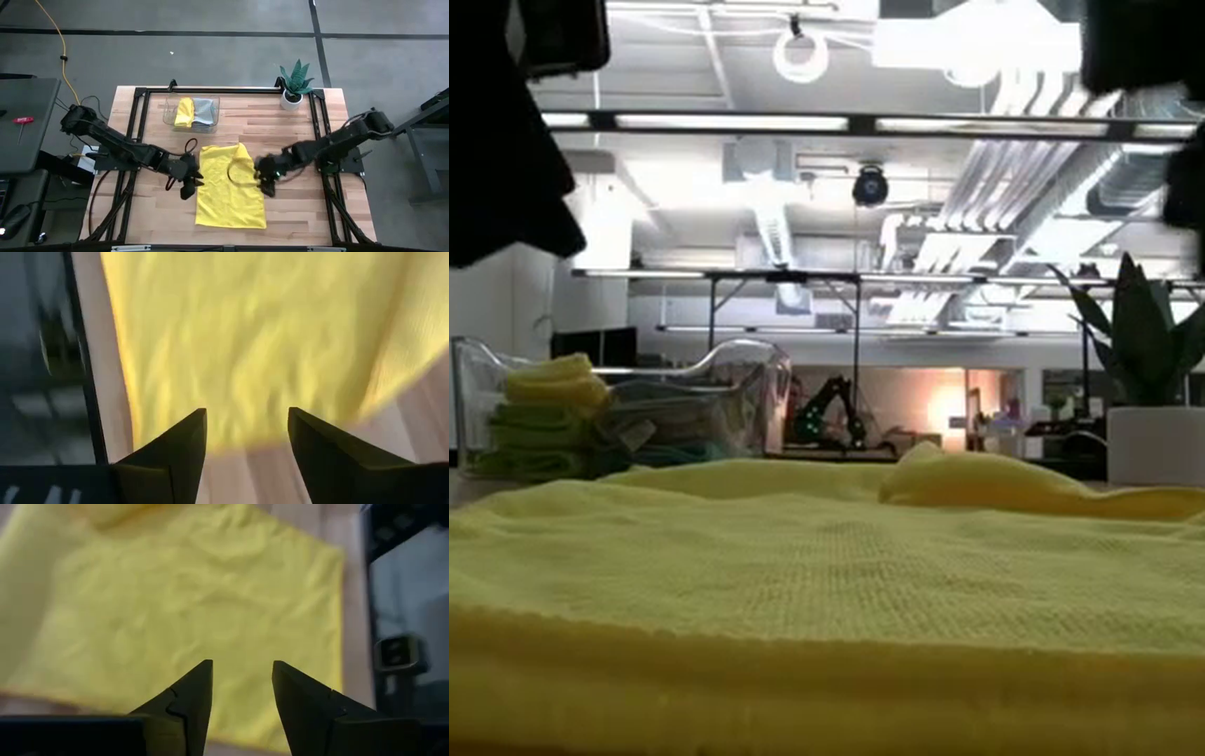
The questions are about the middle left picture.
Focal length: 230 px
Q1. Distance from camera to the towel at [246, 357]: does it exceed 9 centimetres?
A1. yes

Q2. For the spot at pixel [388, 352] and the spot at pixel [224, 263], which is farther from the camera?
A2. the spot at pixel [224, 263]

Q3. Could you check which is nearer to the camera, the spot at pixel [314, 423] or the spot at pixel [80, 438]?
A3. the spot at pixel [314, 423]

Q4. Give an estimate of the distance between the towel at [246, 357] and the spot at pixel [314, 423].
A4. 13.7 centimetres

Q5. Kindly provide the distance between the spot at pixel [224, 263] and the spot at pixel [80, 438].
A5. 28.2 centimetres

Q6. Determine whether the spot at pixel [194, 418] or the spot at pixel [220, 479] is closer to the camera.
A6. the spot at pixel [194, 418]

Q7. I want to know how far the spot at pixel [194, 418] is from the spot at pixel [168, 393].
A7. 16.7 centimetres

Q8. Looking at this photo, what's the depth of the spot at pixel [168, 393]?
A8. 24.9 centimetres

